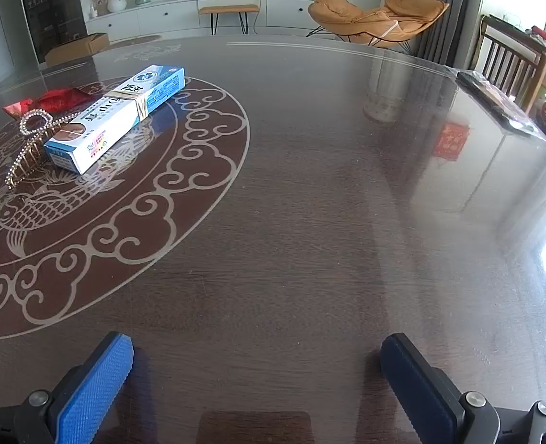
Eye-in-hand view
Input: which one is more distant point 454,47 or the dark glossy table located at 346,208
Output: Point 454,47.
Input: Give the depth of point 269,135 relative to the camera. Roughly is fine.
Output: 8 in.
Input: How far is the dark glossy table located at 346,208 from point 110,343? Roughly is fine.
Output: 5 in.
